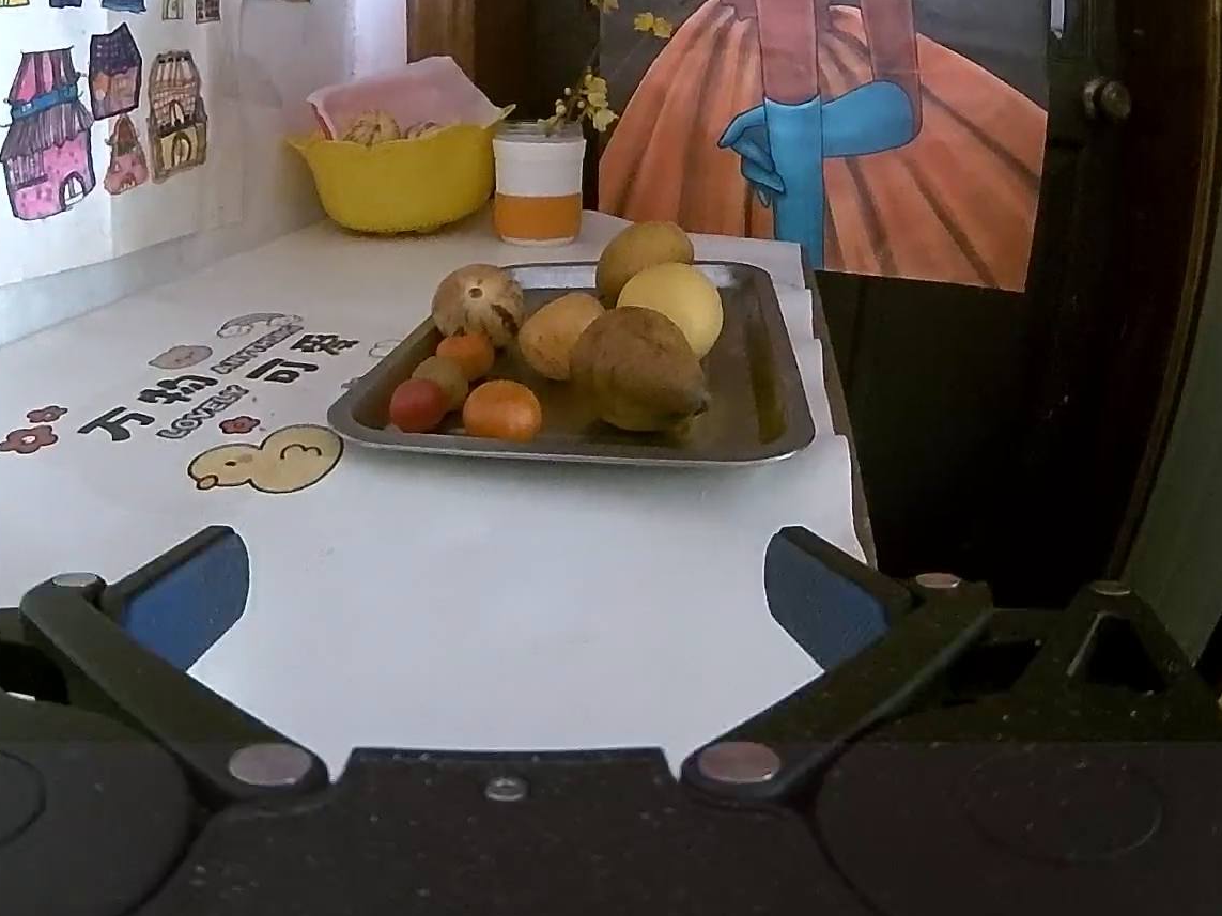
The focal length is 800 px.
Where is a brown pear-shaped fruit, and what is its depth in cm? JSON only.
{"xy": [635, 370], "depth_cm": 31.8}
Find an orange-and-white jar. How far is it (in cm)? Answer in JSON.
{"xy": [537, 182], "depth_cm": 68.4}
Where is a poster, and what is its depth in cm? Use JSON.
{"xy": [838, 31], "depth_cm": 87.4}
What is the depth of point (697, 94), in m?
0.956
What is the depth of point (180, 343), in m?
0.465
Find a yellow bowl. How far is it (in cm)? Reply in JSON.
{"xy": [396, 182], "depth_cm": 68.7}
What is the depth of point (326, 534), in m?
0.271
